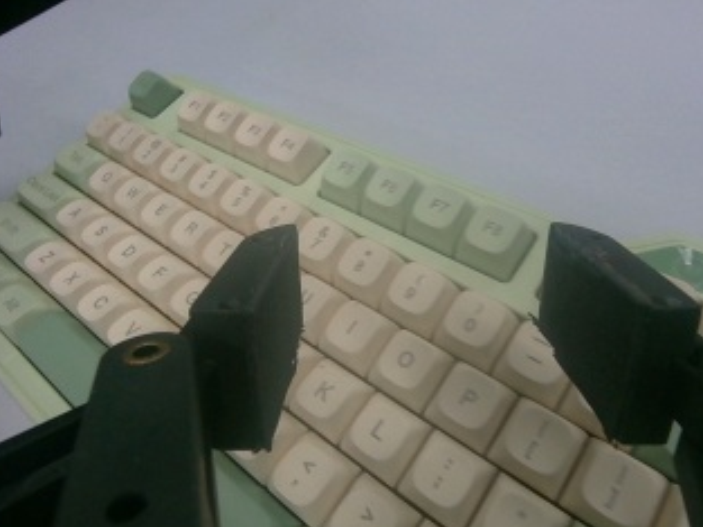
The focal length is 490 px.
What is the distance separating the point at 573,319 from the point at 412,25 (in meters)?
0.25

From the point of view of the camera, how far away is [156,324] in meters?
0.16

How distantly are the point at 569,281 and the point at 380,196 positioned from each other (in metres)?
0.08

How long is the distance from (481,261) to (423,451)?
57 millimetres

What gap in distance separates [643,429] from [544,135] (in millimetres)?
167

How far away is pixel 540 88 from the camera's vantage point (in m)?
0.23

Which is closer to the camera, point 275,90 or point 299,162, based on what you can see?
point 299,162

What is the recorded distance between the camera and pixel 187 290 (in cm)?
16.2

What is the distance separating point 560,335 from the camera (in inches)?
3.64

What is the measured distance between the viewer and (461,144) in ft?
0.72

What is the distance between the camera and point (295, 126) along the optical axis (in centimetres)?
19.3

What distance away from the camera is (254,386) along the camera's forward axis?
76 millimetres

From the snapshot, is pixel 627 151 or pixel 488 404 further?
pixel 627 151

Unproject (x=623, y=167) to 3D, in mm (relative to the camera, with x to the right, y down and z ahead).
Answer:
(112, -40, 193)

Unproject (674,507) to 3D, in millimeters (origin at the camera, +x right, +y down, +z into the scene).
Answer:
(67, 51, 96)

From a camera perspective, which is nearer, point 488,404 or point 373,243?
point 488,404

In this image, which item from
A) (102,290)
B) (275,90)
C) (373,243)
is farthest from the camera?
(275,90)

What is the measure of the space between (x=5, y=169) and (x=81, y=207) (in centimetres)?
12.4

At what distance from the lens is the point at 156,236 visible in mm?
185

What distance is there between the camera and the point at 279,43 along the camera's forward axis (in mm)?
306

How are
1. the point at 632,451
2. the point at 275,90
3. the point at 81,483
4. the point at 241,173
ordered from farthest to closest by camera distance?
the point at 275,90 > the point at 241,173 > the point at 632,451 > the point at 81,483

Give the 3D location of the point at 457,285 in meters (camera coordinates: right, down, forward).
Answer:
(0.030, 0.006, 0.138)

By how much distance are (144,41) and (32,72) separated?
7.9cm
